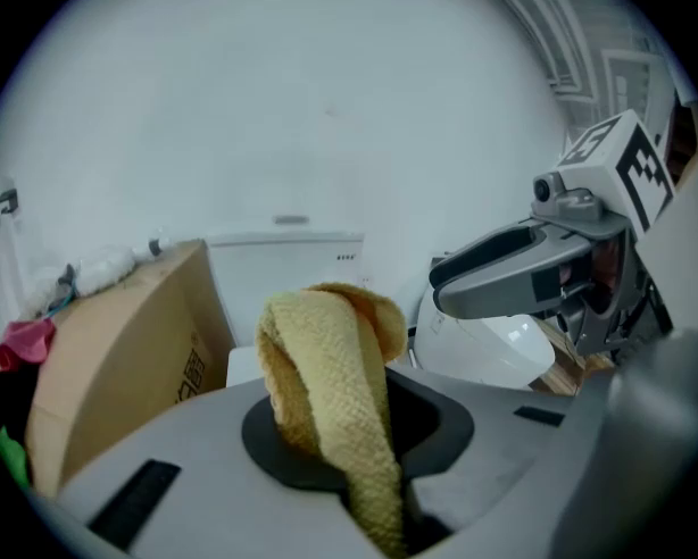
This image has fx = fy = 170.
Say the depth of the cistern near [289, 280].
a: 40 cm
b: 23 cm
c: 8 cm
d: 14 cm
a
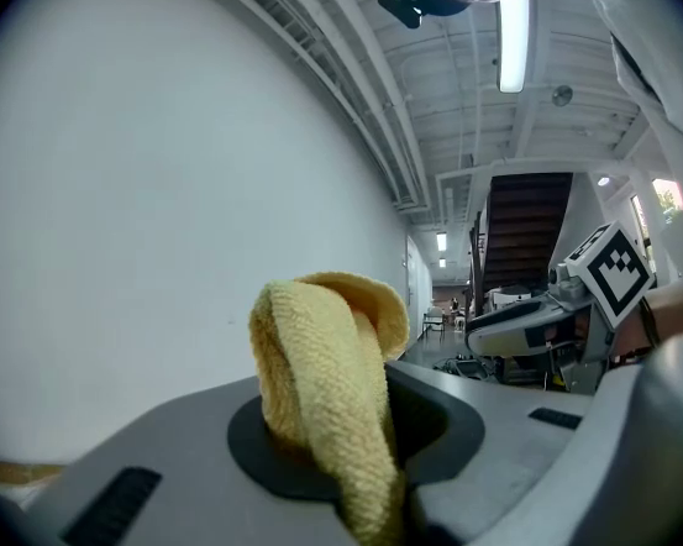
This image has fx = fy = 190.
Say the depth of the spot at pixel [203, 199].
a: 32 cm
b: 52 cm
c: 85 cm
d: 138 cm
b
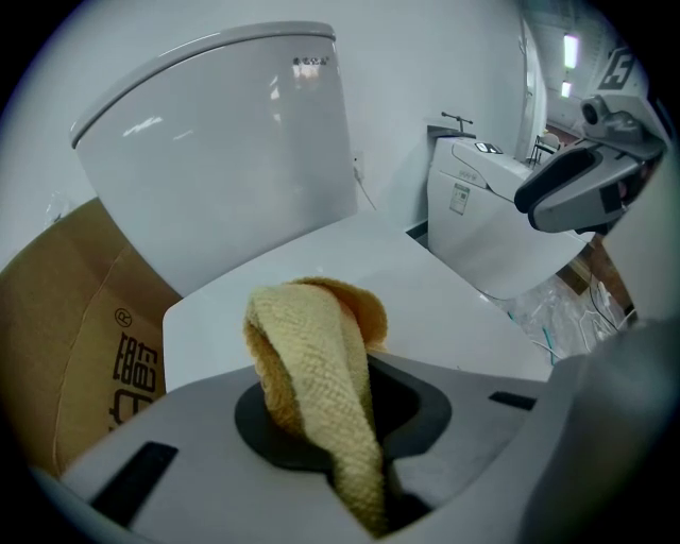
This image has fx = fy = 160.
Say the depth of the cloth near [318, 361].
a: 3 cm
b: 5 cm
b
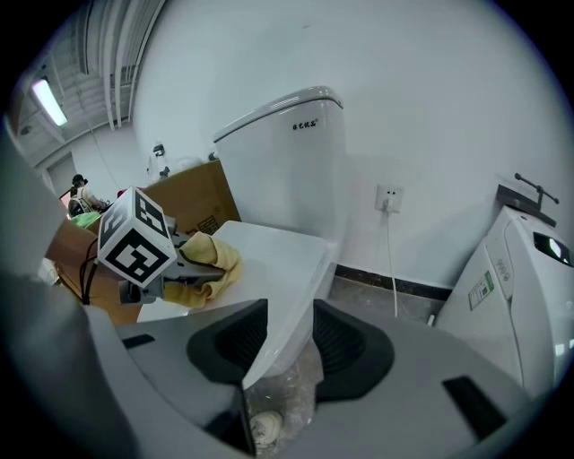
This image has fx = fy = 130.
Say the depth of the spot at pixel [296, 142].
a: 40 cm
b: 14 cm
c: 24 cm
c
